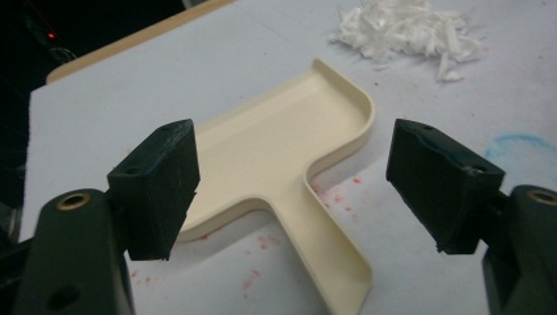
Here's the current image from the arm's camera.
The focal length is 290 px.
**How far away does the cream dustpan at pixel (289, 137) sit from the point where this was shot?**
217 mm.

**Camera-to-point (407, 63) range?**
245 mm.

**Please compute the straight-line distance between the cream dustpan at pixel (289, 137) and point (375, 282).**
114 mm.

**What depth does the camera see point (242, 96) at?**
261 mm.

